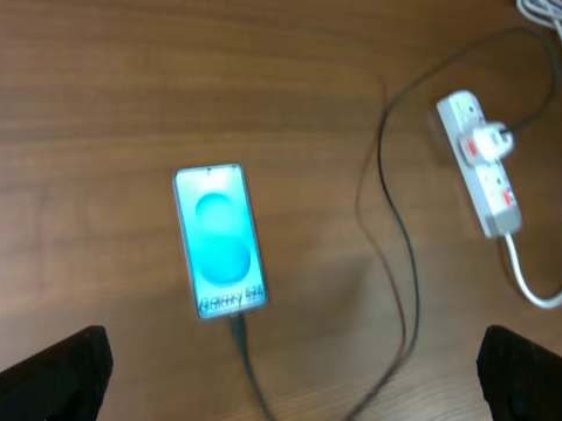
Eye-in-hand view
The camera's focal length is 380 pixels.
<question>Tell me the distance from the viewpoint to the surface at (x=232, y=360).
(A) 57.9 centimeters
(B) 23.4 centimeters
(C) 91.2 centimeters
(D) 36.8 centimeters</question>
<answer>D</answer>
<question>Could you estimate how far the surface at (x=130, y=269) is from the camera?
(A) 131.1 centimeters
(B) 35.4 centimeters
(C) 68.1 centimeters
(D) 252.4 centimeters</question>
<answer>B</answer>
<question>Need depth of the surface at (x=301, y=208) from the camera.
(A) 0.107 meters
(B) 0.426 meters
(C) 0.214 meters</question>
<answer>B</answer>
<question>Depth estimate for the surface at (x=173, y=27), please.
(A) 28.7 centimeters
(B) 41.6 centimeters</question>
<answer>B</answer>
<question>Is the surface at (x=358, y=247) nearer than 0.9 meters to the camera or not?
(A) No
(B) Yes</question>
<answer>B</answer>
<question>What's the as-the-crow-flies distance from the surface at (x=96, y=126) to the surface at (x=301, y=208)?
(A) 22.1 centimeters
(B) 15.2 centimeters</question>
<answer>A</answer>
